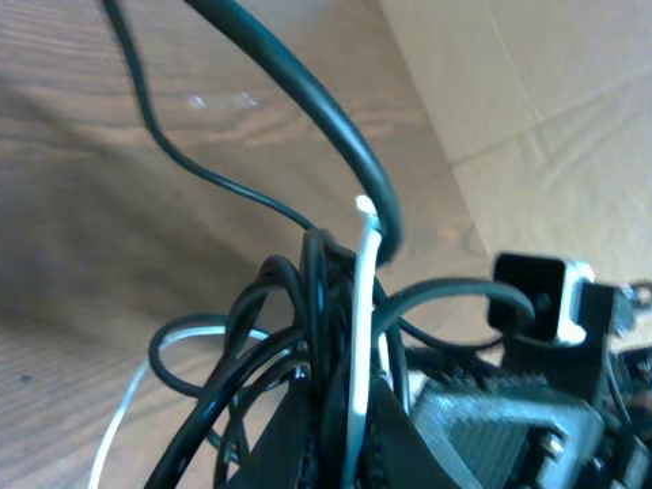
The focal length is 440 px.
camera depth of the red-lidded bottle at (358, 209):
red-lidded bottle not found
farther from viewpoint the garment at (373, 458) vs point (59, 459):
no garment in this image
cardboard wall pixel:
(613, 122)
